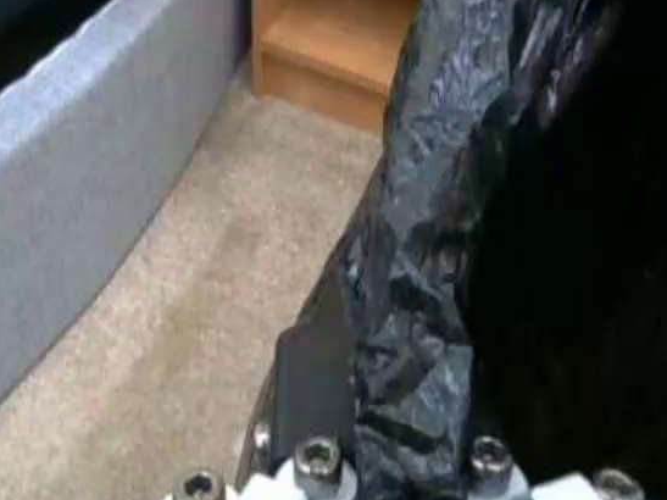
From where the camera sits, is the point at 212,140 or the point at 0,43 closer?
the point at 0,43

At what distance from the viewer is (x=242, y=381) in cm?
57.2

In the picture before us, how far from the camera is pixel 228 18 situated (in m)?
0.793

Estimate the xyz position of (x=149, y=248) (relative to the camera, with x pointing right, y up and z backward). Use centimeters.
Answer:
(-20.9, 0.1, -66.4)

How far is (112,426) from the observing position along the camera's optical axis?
529 millimetres

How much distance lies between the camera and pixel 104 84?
1.810ft

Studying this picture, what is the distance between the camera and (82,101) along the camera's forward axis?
52.8 cm

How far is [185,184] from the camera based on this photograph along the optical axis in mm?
731

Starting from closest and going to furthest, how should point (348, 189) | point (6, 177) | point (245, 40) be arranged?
point (6, 177) < point (348, 189) < point (245, 40)

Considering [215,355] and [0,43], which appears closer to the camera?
[0,43]

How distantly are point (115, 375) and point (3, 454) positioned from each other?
11.0cm

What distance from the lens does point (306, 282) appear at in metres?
0.657

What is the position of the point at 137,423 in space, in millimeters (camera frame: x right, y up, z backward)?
(-182, -121, -533)

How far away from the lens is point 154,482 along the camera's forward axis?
0.501 meters

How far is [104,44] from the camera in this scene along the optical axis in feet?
1.852

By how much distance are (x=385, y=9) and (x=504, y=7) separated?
2.597ft

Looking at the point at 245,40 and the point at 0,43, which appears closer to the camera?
the point at 0,43

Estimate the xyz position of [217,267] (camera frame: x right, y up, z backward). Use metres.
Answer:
(-0.130, -0.015, -0.658)

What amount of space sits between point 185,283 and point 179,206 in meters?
0.100

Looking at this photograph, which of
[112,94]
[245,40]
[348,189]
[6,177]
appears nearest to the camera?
[6,177]

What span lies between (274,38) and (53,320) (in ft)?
1.380

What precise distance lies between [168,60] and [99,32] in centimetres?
9.7

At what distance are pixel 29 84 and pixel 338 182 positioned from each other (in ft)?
1.223
